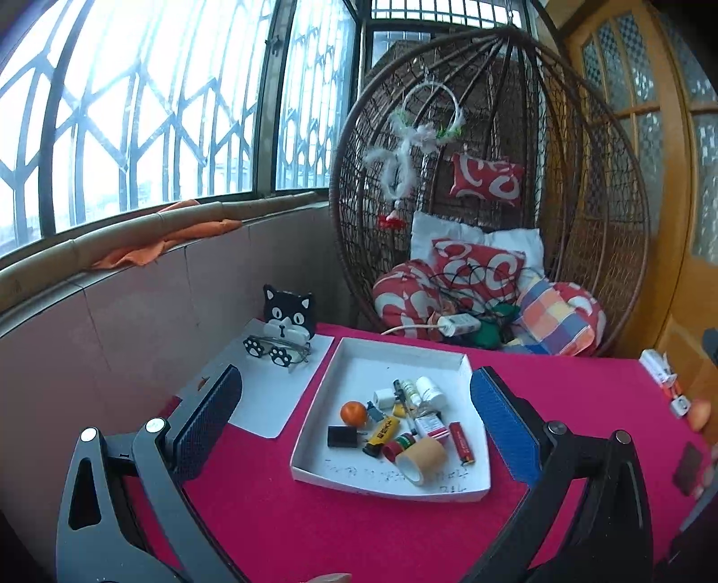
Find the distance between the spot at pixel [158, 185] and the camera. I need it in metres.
0.487 m

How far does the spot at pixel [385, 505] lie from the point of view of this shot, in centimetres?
26.3 cm

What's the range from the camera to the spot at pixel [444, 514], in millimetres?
246 mm

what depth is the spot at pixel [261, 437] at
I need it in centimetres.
34.4 cm

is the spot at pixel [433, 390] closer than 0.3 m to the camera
no

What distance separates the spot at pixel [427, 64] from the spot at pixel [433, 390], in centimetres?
85.8 cm

